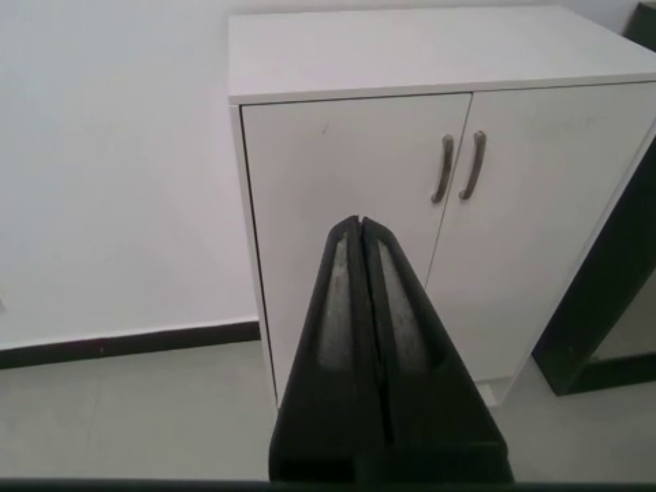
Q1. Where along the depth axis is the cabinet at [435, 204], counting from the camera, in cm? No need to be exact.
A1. I'd say 57 centimeters.

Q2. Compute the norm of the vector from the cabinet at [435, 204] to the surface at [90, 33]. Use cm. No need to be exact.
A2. Straight line: 53 centimeters.

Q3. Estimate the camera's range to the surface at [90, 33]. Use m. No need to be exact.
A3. I'd say 0.62 meters.

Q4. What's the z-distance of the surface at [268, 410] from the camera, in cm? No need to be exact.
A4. Depth: 100 centimeters.

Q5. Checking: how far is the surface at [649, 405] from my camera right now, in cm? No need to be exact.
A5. Looks like 105 centimeters.

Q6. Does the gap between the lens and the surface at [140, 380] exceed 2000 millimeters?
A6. No.

